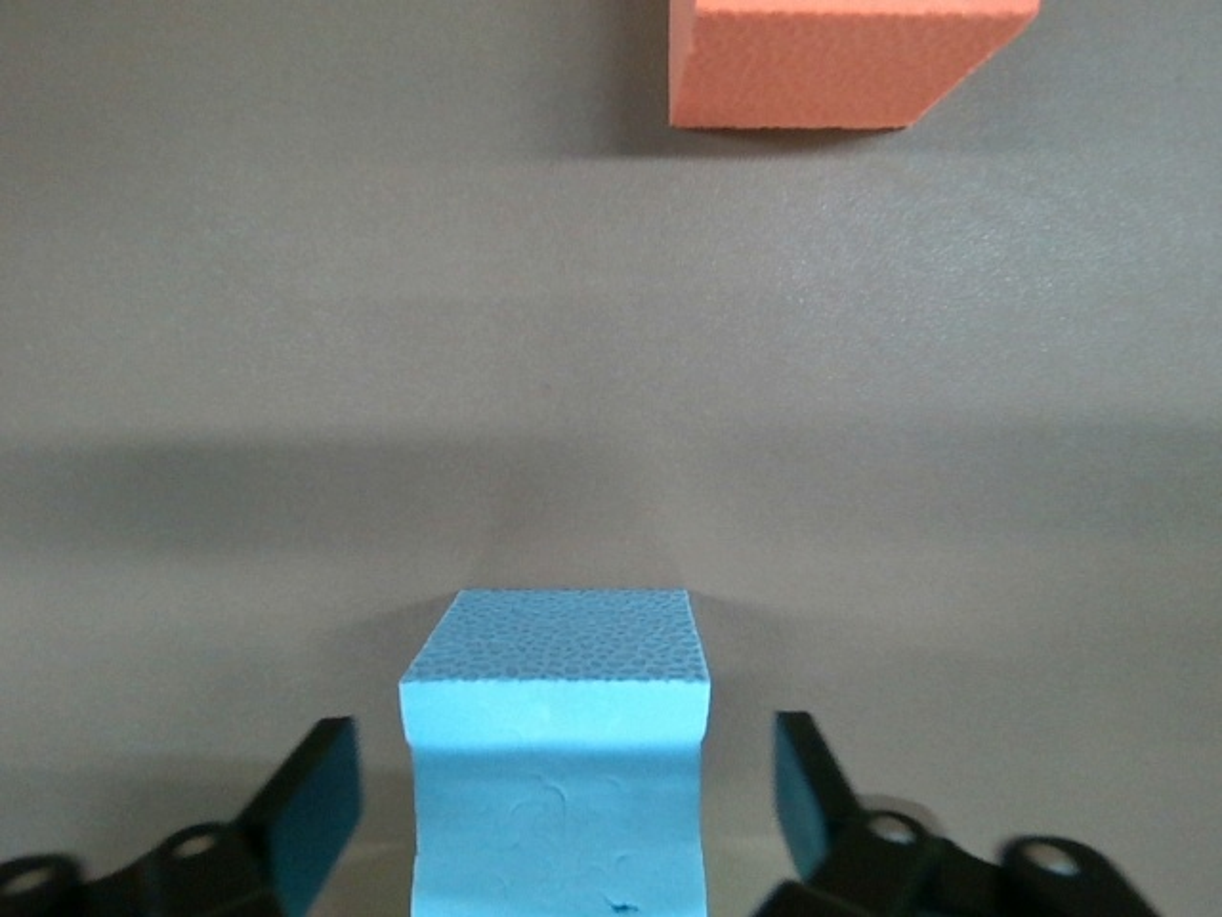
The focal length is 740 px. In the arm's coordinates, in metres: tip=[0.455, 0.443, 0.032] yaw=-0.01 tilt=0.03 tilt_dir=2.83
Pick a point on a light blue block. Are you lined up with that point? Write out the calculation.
Light blue block: pixel (554, 765)
Spot straight below the gripper: (566, 730)
Gap right in the picture ≈ 0.000 m
Gap up in the picture ≈ 0.006 m, ignoring height (the point only appears below the landing spot because of the viewpoint)
Picture right, in the arm's axes = (cos(yaw), sin(yaw)) = (cos(-0.01), sin(-0.01)) = (1.000, -0.010)
Picture up, in the arm's axes = (-sin(yaw), cos(yaw)) = (0.010, 1.000)
Move = gap right × picture right + gap up × picture up = 0.000 × (1.000, -0.010) + 0.006 × (0.010, 1.000) = (0.000, 0.006) m
New position = tip + move = (0.455, 0.443) + (0.000, 0.006) = (0.455, 0.449) m
Length of the move = √(0.000² + 0.006²) = 0.006 m
Lined up (within 0.02 m)? 0.006 < 0.02, so yes
